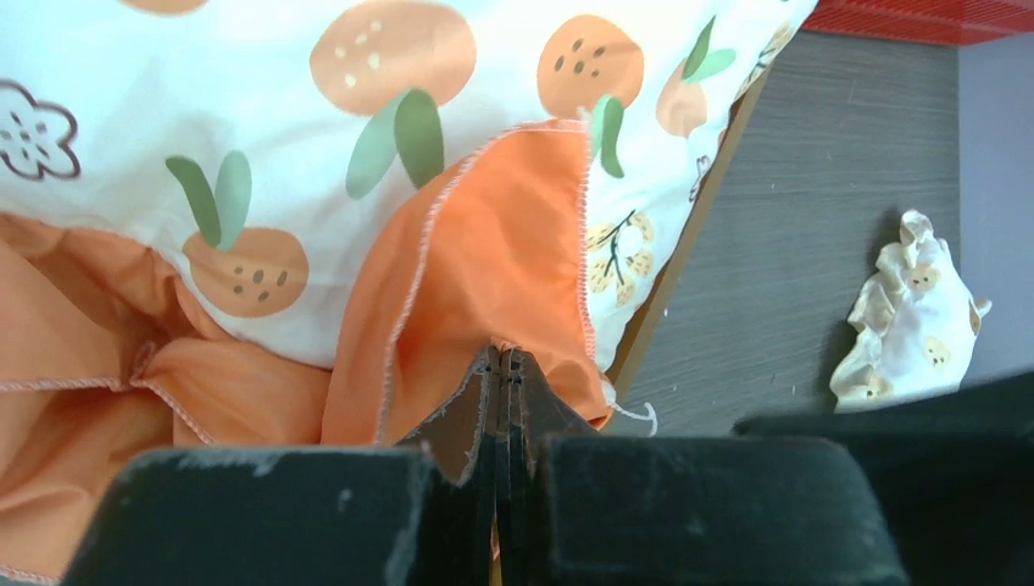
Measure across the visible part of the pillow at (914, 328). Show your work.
Actual size ~ 12.6 cm
Edge pixels: (856, 301), (972, 355)
Size in the image = sqrt((972 - 856)**2 + (355 - 301)**2) = 128 px
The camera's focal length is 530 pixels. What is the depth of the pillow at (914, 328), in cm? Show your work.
Depth = focal length * actual size / size in the image = 530 * 12.6 / 128 = 52.2 cm
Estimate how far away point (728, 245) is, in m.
0.453
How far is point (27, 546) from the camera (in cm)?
14.1
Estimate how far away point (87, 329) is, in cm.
15.4
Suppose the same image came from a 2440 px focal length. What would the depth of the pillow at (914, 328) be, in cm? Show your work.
Depth = focal length * actual size / size in the image = 2440 * 12.6 / 128 = 240.2 cm
